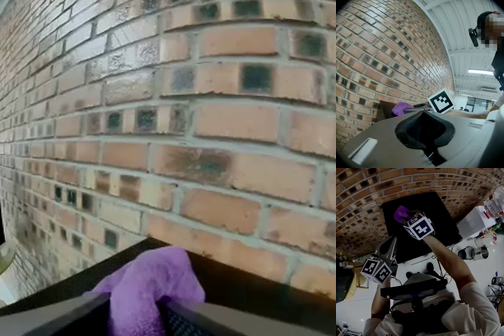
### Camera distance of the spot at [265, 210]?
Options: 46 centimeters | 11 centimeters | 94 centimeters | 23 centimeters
23 centimeters

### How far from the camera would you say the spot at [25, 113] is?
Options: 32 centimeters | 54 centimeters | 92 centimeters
54 centimeters

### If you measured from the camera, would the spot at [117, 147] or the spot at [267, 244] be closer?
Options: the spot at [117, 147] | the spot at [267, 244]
the spot at [267, 244]

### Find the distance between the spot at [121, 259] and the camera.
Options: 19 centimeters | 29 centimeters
19 centimeters

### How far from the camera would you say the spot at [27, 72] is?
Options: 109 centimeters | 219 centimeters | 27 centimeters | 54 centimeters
54 centimeters

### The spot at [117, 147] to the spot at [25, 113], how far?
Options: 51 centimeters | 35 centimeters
51 centimeters

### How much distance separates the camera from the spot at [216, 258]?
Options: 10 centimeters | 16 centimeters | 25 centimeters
25 centimeters

